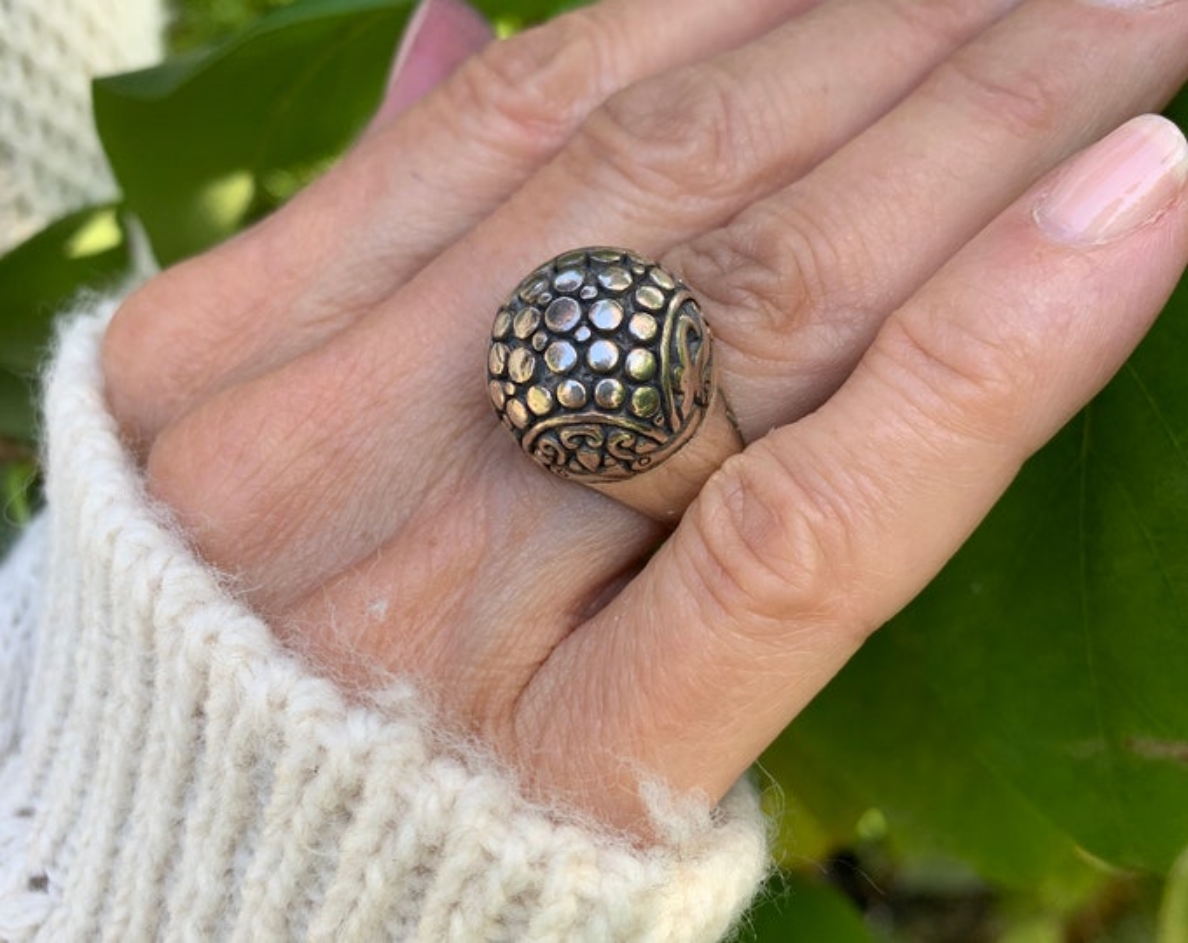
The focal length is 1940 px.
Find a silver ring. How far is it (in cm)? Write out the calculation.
Position in the image: (603, 365)
Edge pixels: (547, 264), (680, 509)
Apparent span = √((680 − 547)² + (509 − 264)²) = 279 px
True span ≈ 2.4 cm
Depth = focal length × true span ÷ apparent span = 1940 × 2.4 ÷ 279 = 16.7 cm
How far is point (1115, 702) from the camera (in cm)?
19.5
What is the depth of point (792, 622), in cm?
16.8
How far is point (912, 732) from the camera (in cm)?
21.3
